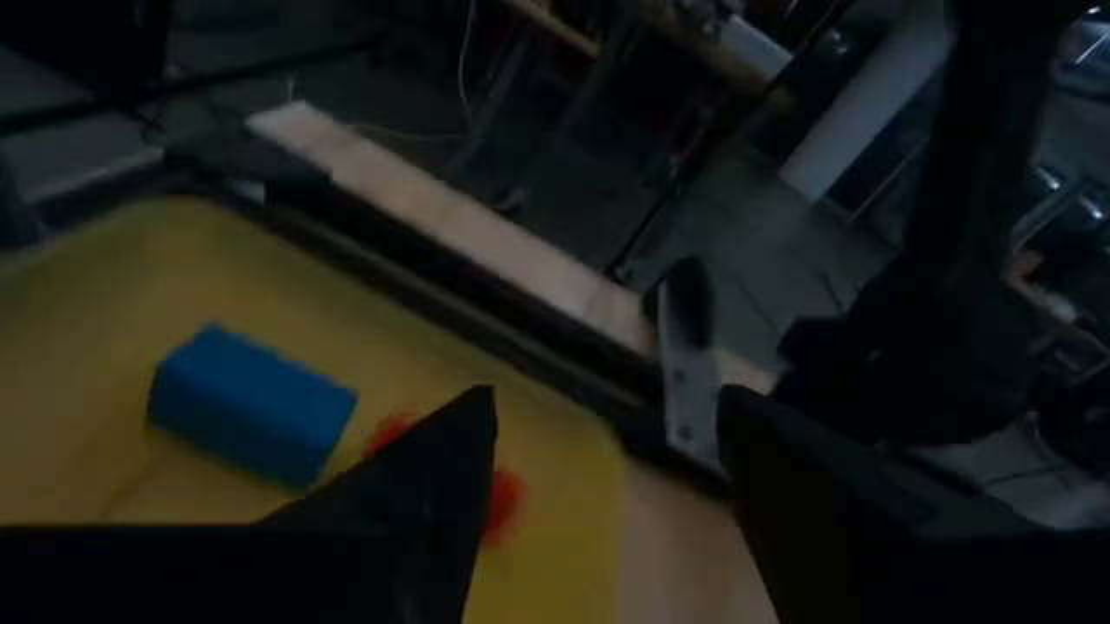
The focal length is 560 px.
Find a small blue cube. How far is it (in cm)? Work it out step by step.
Location: (261, 409)
Edge pixels: (161, 363), (334, 445)
Apparent size = √((334 - 161)² + (445 - 363)²) = 191 px
True size ≈ 5.9 cm
Distance from the camera = focal length · true size / apparent size = 560 · 5.9 / 191 = 17.3 cm
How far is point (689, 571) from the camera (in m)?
0.271
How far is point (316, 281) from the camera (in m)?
0.219
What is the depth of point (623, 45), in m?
2.029
